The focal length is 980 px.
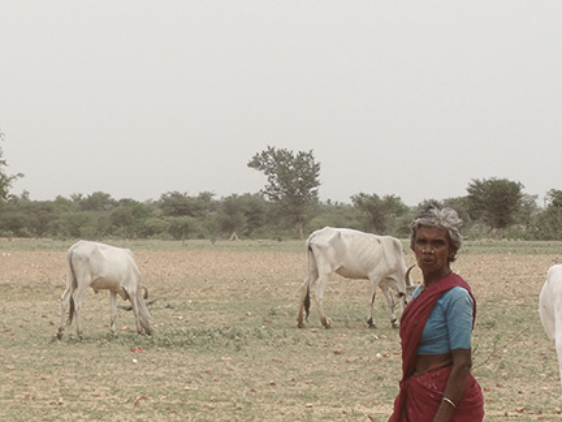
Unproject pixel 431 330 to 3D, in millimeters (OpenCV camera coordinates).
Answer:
(736, 585, 4832)

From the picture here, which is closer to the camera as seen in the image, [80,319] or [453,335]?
[453,335]

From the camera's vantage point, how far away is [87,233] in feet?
208

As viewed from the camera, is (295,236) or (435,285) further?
(295,236)

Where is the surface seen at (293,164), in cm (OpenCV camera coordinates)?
(93, -354, 7630)

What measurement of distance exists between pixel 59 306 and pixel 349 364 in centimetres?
883

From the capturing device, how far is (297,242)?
4930 cm

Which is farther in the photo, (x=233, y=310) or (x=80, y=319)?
(x=233, y=310)

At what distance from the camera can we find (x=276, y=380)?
11559 mm

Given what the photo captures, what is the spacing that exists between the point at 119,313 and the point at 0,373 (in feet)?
25.0

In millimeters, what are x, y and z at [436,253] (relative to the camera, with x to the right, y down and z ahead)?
(762, 210, 4870)

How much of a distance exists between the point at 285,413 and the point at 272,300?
11814 mm

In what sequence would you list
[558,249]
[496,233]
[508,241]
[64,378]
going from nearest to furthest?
[64,378]
[558,249]
[508,241]
[496,233]

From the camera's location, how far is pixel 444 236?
4.89 m

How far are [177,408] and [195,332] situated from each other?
567 cm

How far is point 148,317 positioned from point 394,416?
10843 millimetres

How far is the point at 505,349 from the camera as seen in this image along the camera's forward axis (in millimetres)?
14111

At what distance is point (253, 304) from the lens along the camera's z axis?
20.7 meters

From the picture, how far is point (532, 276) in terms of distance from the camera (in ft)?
82.9

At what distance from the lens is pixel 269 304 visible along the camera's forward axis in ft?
67.9

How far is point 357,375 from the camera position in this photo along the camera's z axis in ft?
39.4

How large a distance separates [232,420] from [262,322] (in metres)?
8.37

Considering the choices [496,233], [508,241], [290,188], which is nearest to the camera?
[508,241]
